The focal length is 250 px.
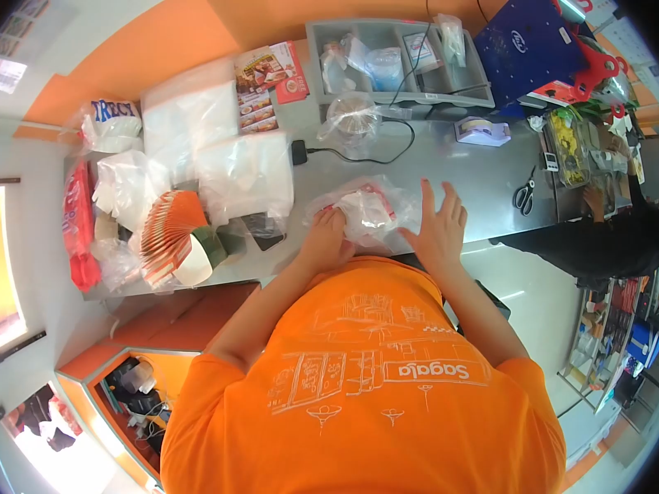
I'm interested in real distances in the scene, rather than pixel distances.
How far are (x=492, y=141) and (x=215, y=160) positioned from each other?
0.763 metres

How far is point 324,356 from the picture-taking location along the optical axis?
10.13 inches

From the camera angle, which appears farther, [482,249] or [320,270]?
[482,249]

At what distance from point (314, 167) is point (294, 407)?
0.871 meters

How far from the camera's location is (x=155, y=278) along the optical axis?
433 millimetres

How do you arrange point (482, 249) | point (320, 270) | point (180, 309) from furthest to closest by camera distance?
point (482, 249) → point (180, 309) → point (320, 270)

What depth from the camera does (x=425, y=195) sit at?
16.04 inches

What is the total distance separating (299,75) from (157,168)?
1.613ft

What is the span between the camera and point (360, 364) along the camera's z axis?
0.243 m

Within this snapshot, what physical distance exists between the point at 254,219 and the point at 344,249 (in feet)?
0.864

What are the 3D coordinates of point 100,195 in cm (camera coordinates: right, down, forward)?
(-79.0, -18.7, 59.0)

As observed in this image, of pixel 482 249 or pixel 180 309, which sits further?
pixel 482 249

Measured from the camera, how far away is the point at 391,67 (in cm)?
45.6

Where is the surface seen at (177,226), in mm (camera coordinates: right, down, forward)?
(-327, -46, 474)

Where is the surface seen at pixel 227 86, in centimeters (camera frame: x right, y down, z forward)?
(-26.9, -43.7, 54.0)

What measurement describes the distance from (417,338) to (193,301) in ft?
4.895

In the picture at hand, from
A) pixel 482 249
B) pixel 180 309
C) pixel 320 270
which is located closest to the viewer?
pixel 320 270

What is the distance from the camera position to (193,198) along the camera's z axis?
0.590m

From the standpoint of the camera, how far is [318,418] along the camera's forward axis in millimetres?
188

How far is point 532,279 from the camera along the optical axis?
6.950ft

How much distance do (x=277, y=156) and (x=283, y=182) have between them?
0.069m

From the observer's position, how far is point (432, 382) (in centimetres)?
20.5
